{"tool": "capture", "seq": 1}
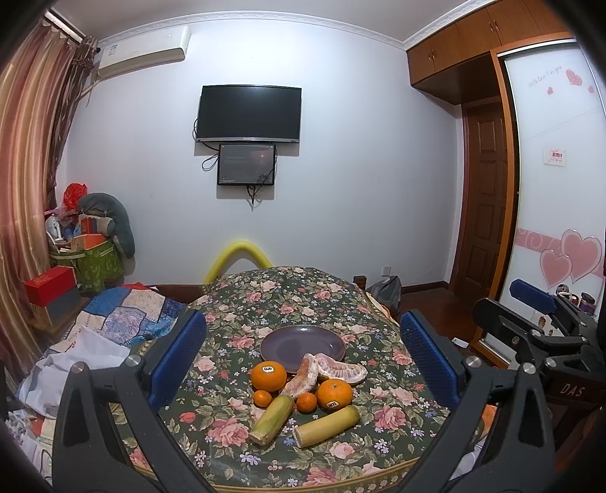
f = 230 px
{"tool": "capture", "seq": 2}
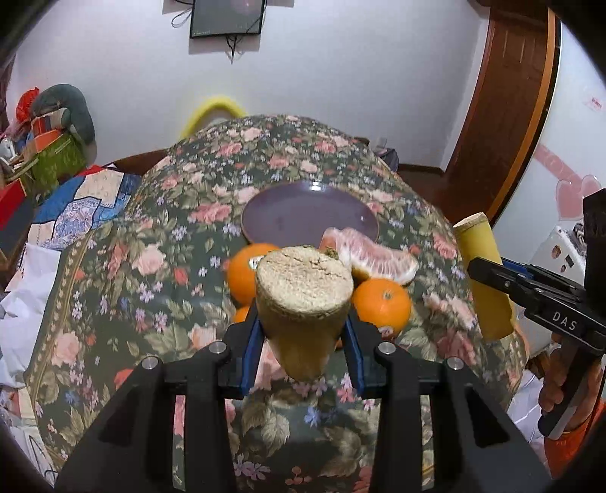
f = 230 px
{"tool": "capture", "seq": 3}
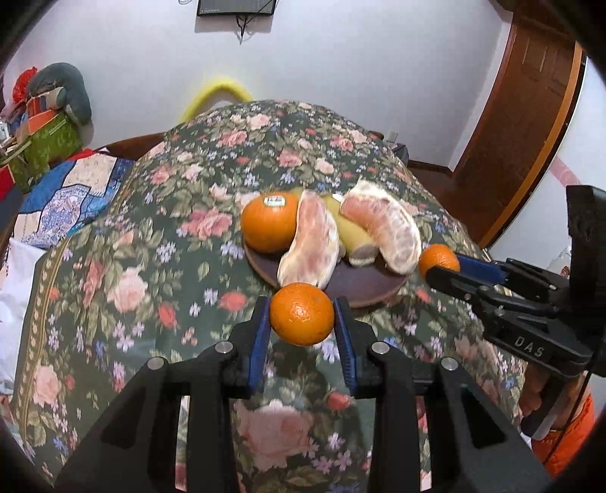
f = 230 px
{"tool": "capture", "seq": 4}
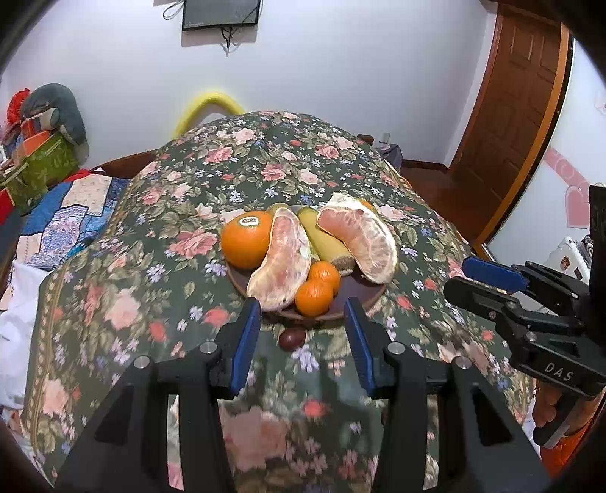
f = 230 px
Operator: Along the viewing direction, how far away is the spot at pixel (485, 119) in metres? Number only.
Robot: 1.33
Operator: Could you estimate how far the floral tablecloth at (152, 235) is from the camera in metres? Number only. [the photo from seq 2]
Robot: 0.26
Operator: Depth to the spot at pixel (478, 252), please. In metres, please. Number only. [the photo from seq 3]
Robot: 0.36
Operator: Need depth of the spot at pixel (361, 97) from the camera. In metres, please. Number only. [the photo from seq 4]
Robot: 1.32
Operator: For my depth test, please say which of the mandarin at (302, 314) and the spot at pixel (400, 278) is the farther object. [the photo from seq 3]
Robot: spot at pixel (400, 278)
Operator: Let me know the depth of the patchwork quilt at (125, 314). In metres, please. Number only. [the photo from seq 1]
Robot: 0.76
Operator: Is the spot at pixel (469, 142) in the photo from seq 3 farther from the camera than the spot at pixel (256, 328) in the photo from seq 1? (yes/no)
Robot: Yes.
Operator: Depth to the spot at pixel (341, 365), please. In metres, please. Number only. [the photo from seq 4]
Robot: 0.19
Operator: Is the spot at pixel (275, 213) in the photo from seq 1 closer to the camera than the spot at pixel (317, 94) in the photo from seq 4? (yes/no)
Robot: No.
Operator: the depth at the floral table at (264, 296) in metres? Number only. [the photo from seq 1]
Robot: 0.79
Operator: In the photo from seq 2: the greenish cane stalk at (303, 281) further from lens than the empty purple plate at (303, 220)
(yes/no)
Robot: No.
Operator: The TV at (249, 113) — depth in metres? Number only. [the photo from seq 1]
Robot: 1.40
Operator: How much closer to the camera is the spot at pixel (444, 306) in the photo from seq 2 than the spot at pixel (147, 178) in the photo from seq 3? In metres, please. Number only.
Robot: 0.12
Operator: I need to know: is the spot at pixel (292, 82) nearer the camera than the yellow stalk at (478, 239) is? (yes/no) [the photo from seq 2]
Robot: No.
